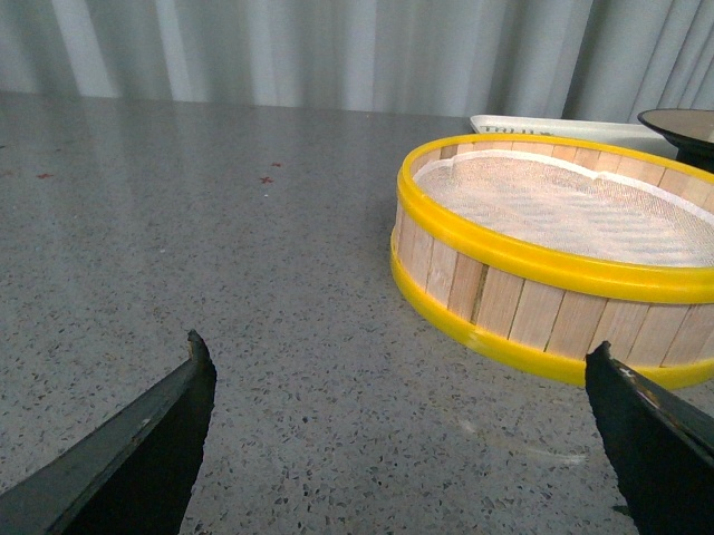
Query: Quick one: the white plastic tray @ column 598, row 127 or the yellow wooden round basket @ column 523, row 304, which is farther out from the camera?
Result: the white plastic tray
